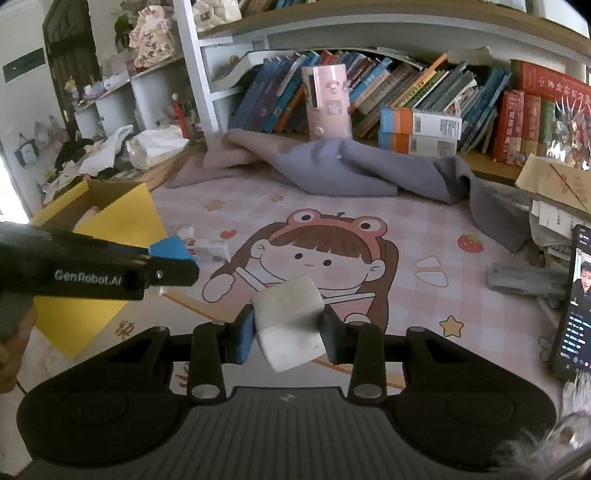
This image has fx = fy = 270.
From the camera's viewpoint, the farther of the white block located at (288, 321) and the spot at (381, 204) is the spot at (381, 204).
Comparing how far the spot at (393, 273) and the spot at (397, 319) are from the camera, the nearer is the spot at (397, 319).
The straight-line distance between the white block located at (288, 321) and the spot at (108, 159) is 85.8 cm.
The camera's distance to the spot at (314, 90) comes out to 42.9 cm.
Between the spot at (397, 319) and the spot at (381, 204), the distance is 20.9 cm.
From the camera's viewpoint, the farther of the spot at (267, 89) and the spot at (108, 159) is the spot at (108, 159).
